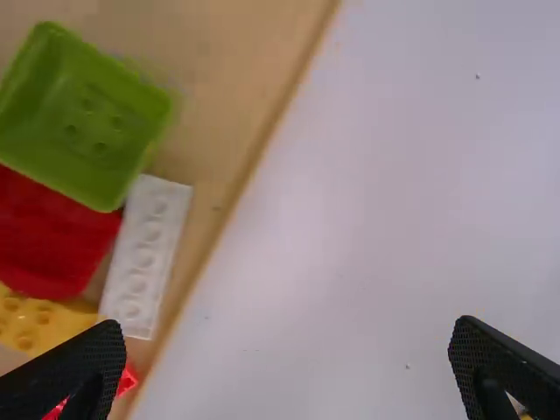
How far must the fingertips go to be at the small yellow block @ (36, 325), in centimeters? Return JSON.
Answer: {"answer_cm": 16}
